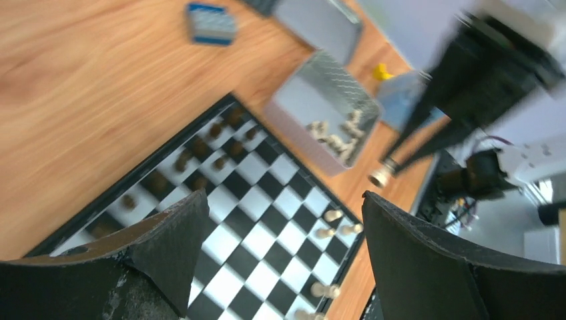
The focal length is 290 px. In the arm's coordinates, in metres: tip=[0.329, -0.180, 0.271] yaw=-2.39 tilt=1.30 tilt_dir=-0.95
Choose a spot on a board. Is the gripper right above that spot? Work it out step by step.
Board: at (265, 257)
Spot straight below the gripper: (199, 244)
Gap right in the picture ≈ 0.085 m
Gap up in the picture ≈ -0.013 m
Picture right, in the arm's axes = (cos(yaw), sin(yaw)) = (cos(-2.39), sin(-2.39)) = (-0.731, -0.683)
Picture up, in the arm's axes = (-sin(yaw), cos(yaw)) = (0.683, -0.731)
Move = gap right × picture right + gap up × picture up = 0.085 × (-0.731, -0.683) + (-0.013) × (0.683, -0.731) = (-0.071, -0.049) m
New position = tip + move = (0.329, -0.180) + (-0.071, -0.049) = (0.258, -0.229) m
Distance to move = √((-0.071)² + (-0.049)²) = 0.086 m
Lined up (within 0.02 m)? 0.086 ≥ 0.02, so no
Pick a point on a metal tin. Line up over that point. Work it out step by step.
Metal tin: at (321, 93)
Spot straight below the gripper: (199, 244)
Gap right in the picture ≈ 0.193 m
Gap up in the picture ≈ 0.289 m
Picture right, in the arm's axes = (cos(yaw), sin(yaw)) = (cos(-2.39), sin(-2.39)) = (-0.731, -0.683)
Picture up, in the arm's axes = (-sin(yaw), cos(yaw)) = (0.683, -0.731)
Move = gap right × picture right + gap up × picture up = 0.193 × (-0.731, -0.683) + 0.289 × (0.683, -0.731) = (0.056, -0.343) m
New position = tip + move = (0.329, -0.180) + (0.056, -0.343) = (0.385, -0.523) m
Distance to move = √(0.056² + (-0.343)²) = 0.348 m
Lined up before the move (within 0.02 m)? 0.348 ≥ 0.02, so no
